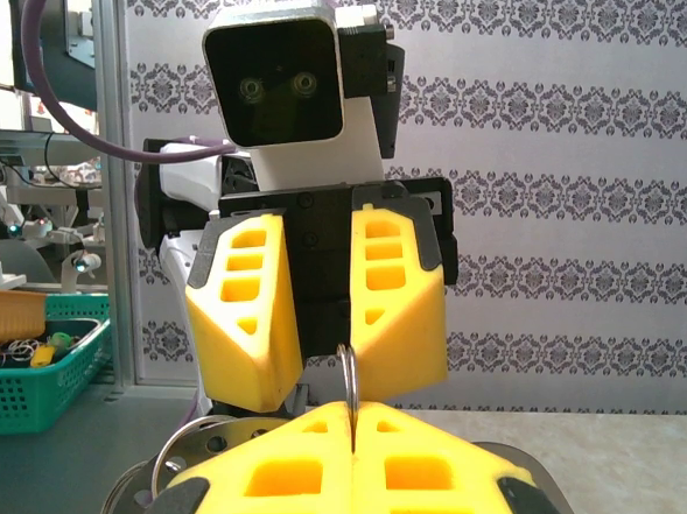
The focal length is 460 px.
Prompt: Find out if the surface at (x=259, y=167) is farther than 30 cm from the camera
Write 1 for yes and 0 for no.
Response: 0

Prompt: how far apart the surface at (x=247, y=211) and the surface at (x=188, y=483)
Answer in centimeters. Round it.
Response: They're about 12 cm apart.

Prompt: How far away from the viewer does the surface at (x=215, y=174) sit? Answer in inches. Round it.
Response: Roughly 14 in.

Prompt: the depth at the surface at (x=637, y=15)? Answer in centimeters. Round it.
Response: The surface at (x=637, y=15) sits about 66 cm away.

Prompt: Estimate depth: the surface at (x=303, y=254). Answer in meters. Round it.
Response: I'd say 0.18 m.

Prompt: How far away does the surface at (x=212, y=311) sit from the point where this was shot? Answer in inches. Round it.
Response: Approximately 5 in.

